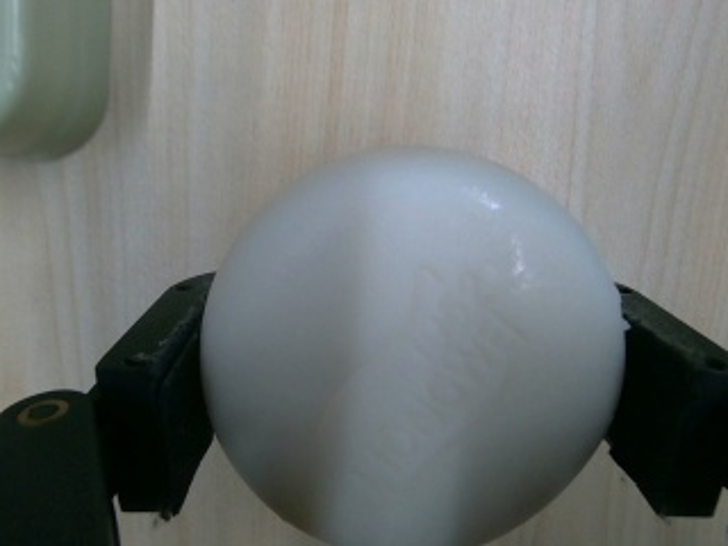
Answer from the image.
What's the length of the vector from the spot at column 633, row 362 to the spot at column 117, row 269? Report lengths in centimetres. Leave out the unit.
12.7

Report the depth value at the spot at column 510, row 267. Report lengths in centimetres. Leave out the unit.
6.7

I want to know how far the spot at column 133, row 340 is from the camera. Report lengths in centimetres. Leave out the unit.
7.2

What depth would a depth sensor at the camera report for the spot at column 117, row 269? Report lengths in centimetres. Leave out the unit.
13.6

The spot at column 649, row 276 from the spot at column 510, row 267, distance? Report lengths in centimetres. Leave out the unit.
9.9

